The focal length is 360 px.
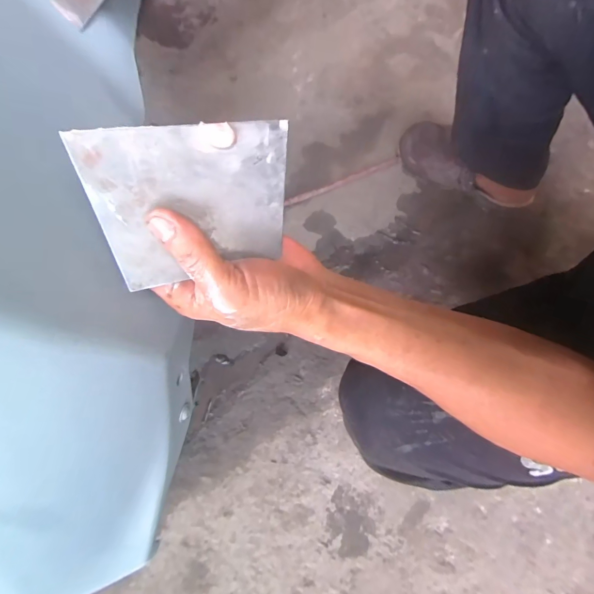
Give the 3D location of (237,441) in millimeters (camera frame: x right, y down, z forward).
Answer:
(-100, 241, 603)

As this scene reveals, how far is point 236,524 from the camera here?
1.835 feet

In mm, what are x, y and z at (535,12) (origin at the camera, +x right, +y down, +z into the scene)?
(235, -280, 356)

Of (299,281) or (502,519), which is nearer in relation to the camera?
(299,281)

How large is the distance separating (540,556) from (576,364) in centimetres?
43.6

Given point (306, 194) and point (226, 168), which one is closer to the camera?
point (226, 168)

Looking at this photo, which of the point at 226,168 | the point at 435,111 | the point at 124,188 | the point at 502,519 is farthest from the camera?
the point at 435,111

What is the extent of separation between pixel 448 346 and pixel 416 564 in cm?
44.3

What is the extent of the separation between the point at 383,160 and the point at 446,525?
2.119ft

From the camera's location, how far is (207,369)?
0.63 metres

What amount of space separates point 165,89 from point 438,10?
0.63m

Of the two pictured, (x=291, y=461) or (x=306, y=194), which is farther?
(x=306, y=194)

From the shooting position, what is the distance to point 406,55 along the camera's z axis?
0.78 metres

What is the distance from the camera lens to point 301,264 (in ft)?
0.86

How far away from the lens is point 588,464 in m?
0.25

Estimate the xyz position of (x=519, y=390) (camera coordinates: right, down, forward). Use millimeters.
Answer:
(156, 66, 254)

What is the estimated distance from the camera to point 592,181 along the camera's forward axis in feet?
2.29

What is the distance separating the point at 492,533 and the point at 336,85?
0.86 metres

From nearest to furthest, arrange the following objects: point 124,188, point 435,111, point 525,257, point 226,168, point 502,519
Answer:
point 124,188 < point 226,168 < point 502,519 < point 525,257 < point 435,111

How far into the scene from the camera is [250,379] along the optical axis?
0.63 metres

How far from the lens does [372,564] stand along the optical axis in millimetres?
529

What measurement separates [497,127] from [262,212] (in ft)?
1.52

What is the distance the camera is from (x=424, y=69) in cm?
77.7
